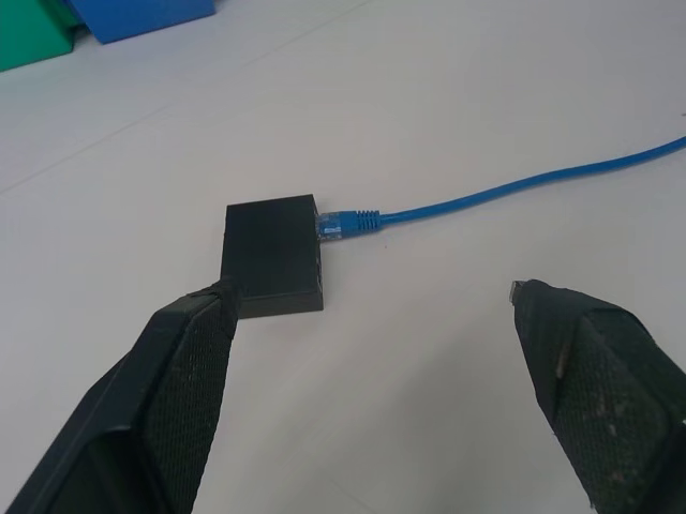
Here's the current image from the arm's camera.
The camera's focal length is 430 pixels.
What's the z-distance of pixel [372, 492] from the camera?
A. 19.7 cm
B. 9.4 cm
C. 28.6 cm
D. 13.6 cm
D.

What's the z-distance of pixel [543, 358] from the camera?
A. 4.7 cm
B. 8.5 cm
B.

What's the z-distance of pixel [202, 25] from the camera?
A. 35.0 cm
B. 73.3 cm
A.

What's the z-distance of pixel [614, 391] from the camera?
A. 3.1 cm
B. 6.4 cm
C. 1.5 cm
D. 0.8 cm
B.

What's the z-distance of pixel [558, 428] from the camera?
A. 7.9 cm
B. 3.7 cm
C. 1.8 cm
A.

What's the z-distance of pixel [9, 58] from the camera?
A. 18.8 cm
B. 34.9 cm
B.

